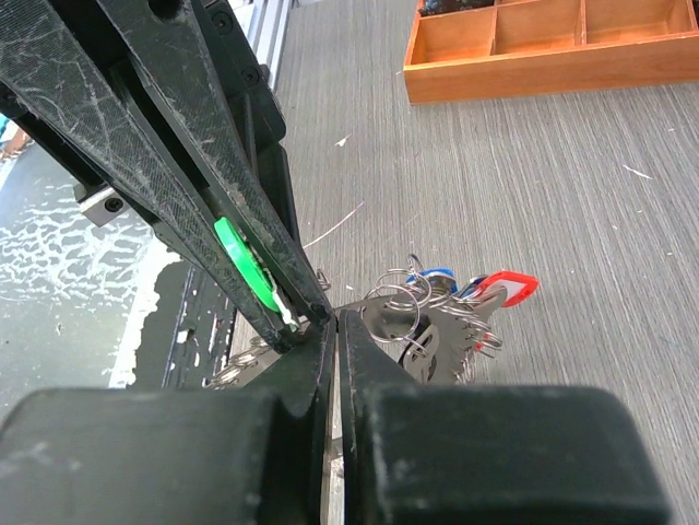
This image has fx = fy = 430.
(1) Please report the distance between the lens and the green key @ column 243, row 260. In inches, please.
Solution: 3.5 inches.
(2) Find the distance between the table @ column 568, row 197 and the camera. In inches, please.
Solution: 14.9 inches.
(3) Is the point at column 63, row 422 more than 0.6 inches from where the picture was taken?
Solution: Yes.
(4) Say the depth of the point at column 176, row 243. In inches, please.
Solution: 5.7 inches.
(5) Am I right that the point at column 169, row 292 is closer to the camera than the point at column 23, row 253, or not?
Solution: Yes.
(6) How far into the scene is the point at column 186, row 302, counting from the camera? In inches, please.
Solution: 17.5 inches.
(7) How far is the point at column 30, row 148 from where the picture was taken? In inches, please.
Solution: 27.7 inches.
